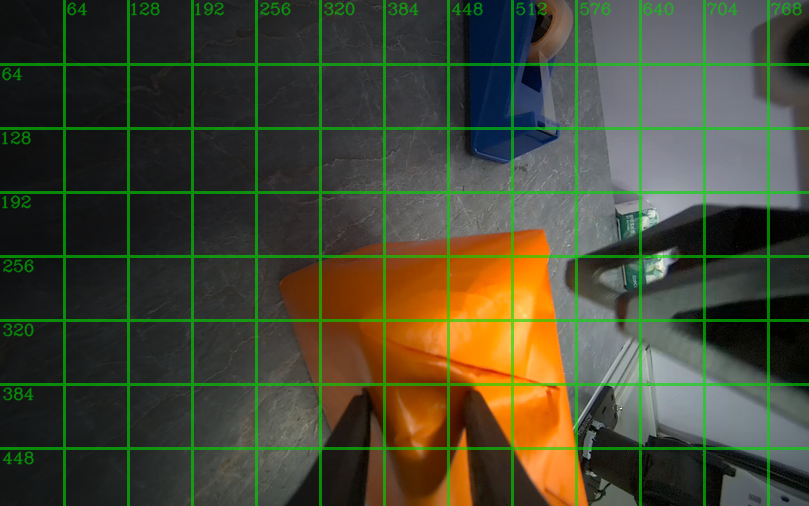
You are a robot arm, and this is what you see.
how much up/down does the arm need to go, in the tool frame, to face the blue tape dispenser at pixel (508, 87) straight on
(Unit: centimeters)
up by 9.4
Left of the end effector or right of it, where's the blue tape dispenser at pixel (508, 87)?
right
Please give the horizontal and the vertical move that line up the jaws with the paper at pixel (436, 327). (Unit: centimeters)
right by 0.9, then up by 3.0
